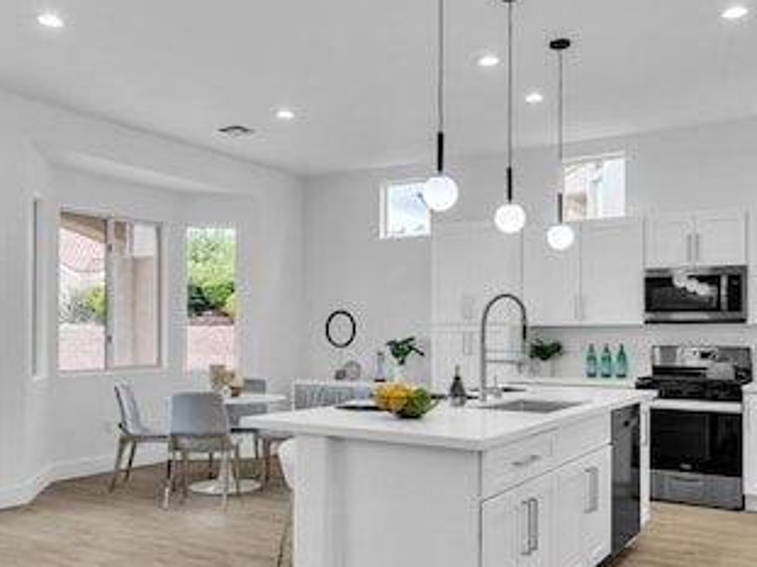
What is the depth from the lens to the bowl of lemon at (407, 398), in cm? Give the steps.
Edges: (373, 393), (433, 405)
Physical span across the view ≈ 23.6 cm
Span in the image = √((433 − 373)² + (405 − 393)²) = 61 px
Focal length ≈ 780 px
Distance from the camera = focal length × physical span ÷ span in the image = 780 × 23.6 ÷ 61 = 301.8 cm
